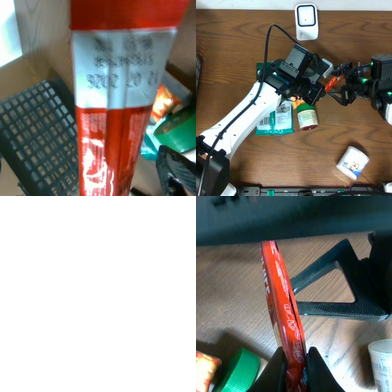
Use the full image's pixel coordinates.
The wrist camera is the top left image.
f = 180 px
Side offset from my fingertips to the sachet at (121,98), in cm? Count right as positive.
+1.9
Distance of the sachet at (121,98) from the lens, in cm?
7.1
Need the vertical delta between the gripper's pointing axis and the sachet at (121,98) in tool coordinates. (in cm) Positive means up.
+4.1
